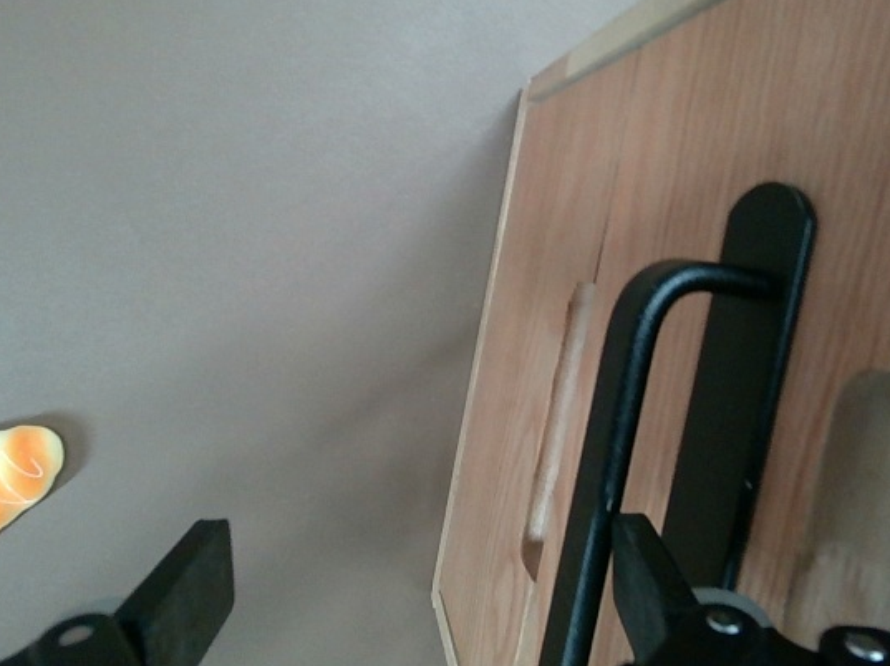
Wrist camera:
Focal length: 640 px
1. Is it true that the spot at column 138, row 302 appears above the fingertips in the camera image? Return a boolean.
True
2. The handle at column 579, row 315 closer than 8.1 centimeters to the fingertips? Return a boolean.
False
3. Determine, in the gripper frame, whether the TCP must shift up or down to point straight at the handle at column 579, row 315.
Up
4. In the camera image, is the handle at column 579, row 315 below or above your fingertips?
Above
